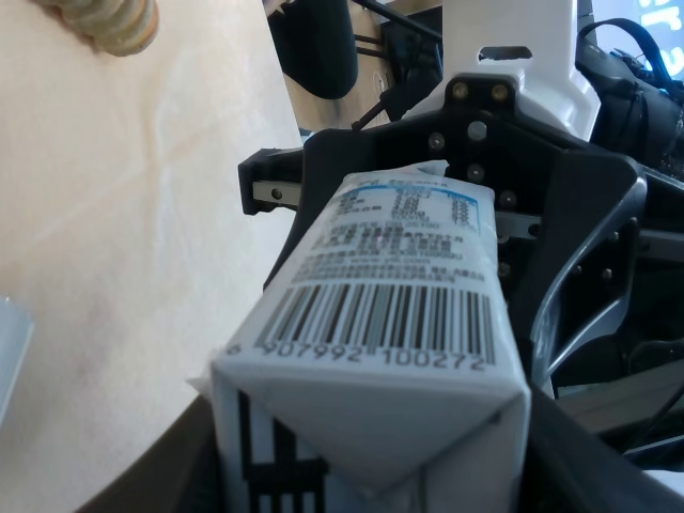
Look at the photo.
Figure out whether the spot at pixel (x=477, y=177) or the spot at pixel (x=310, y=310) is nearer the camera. the spot at pixel (x=310, y=310)
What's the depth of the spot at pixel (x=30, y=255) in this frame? ~32.4 cm
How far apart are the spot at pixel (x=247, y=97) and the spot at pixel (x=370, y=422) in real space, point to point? ~58.4 cm
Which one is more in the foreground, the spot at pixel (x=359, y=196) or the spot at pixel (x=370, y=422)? the spot at pixel (x=370, y=422)
